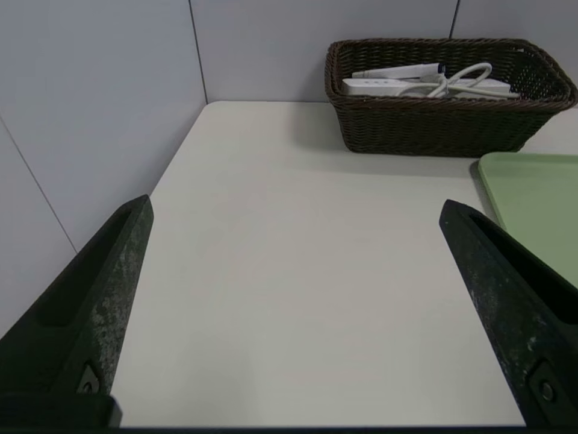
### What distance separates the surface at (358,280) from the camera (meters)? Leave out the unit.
0.394

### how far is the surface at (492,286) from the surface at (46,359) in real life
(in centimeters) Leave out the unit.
9.7

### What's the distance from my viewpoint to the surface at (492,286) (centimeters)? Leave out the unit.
9.7

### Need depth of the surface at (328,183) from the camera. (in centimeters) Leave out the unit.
51.4

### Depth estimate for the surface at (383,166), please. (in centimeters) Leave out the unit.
54.0

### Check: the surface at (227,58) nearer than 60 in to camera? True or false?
true

